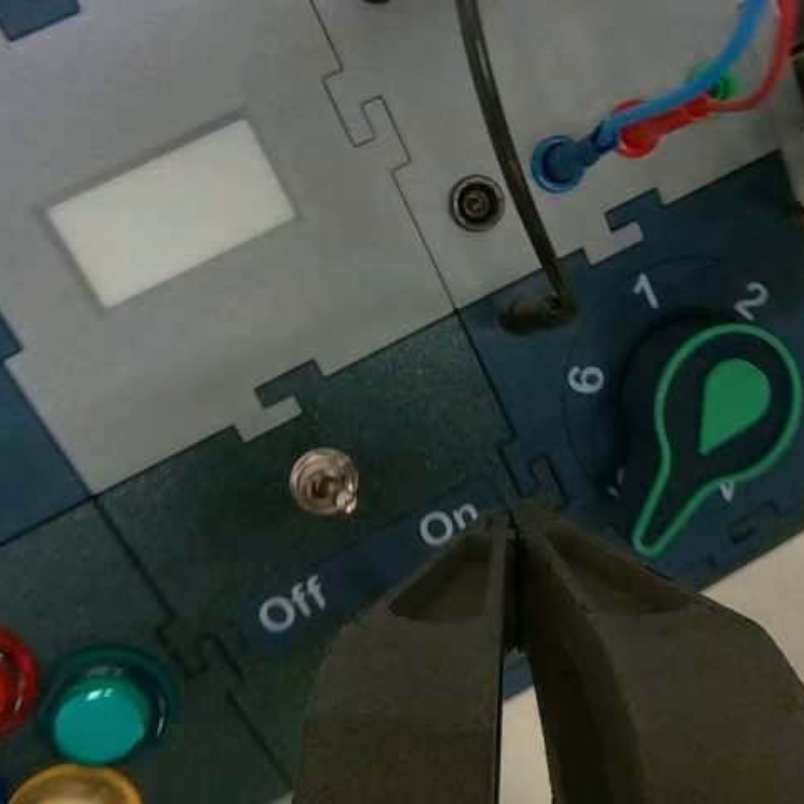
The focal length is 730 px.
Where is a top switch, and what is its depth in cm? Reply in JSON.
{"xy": [325, 481], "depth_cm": 18.6}
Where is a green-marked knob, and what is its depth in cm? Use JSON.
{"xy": [711, 421], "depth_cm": 18.3}
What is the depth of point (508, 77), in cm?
17.6
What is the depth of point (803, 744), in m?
0.069
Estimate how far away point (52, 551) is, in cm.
17.4
